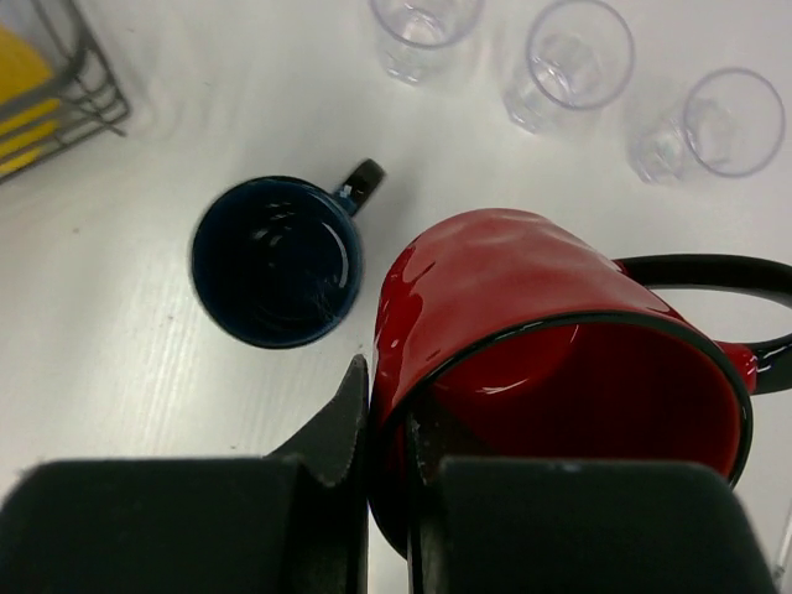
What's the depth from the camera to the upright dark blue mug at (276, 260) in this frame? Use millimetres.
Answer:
324 millimetres
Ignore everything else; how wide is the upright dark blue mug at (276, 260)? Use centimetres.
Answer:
8.8 centimetres
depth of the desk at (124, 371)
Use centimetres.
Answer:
32.5 centimetres
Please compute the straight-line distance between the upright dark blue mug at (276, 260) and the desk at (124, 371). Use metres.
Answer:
0.128 metres
